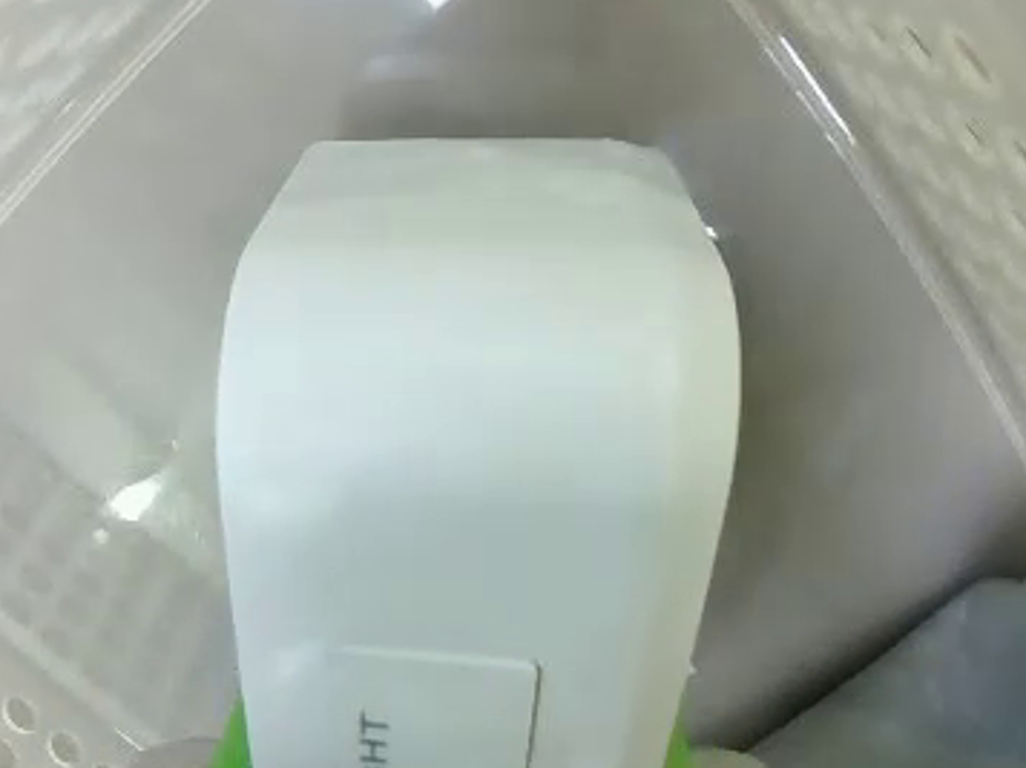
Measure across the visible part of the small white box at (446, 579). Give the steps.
Actual size ≈ 4.3 cm
Edges: (231, 579), (708, 579)
Size in pixels = 708 − 231 = 477 px
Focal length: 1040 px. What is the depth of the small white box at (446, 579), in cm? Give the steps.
Distance = focal length × actual size / size in pixels = 1040 × 4.3 / 477 = 9.4 cm
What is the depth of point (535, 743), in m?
0.098
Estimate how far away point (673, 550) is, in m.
0.088
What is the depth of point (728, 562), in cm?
18.4
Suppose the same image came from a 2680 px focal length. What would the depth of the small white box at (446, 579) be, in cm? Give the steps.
Distance = focal length × actual size / size in pixels = 2680 × 4.3 / 477 = 24.2 cm
